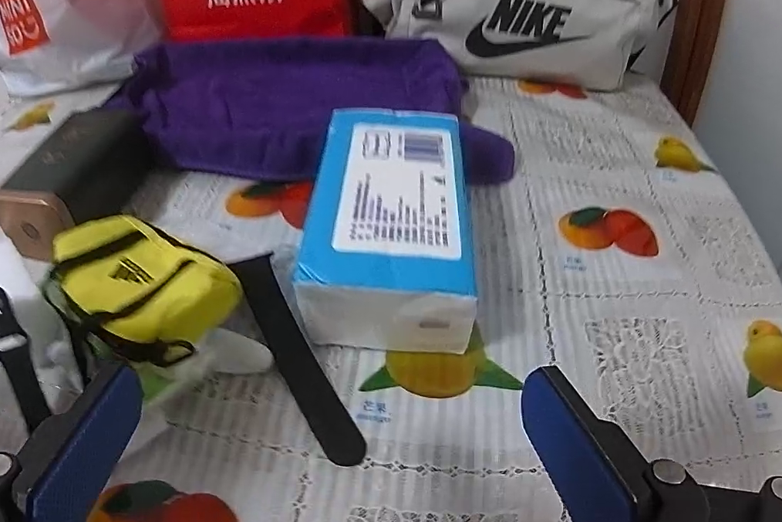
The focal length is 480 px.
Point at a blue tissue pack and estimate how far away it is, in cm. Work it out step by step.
Position in the image: (390, 218)
Edge pixels: (303, 227), (471, 235)
Size in the image = sqrt((471 - 303)**2 + (235 - 227)**2) = 168 px
Actual size ~ 8.7 cm
Depth = focal length * actual size / size in the image = 480 * 8.7 / 168 = 24.9 cm
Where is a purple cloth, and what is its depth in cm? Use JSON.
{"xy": [274, 95], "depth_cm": 47.5}
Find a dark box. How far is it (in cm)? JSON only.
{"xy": [66, 179], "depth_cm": 29.1}
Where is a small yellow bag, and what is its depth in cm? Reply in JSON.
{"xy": [143, 279], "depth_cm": 22.7}
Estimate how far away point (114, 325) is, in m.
0.194
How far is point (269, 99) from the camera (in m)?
0.466
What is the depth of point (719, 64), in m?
0.474
